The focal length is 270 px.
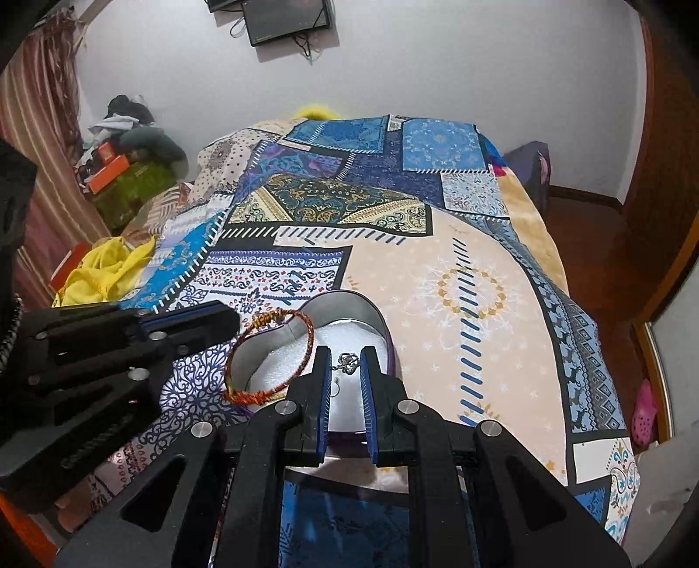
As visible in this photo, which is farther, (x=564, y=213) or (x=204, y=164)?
(x=564, y=213)

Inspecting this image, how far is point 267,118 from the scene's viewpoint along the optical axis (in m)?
1.216

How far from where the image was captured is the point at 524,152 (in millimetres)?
954

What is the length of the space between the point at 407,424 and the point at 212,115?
67.38 inches

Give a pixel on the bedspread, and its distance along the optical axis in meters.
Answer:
(459, 284), 0.193 meters

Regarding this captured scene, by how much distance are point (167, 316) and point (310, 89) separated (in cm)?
140.1

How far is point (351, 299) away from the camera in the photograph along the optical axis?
173 millimetres

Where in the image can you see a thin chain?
(348, 361)

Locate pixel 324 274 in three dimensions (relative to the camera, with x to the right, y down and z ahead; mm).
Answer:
(-14, -12, 234)

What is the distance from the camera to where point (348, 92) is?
3.526ft

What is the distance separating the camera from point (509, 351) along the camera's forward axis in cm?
14.6

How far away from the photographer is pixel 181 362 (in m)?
0.197

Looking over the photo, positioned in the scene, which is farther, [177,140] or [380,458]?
[177,140]

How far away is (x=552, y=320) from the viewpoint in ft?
0.513

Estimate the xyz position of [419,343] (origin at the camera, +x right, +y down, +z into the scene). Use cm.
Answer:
(5.1, 3.5, 16.7)

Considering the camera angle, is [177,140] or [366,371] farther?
[177,140]

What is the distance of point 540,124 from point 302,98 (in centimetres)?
127.8

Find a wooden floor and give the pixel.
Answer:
(612, 262)

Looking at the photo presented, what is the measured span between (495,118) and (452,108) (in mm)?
241

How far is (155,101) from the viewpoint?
108.2 centimetres
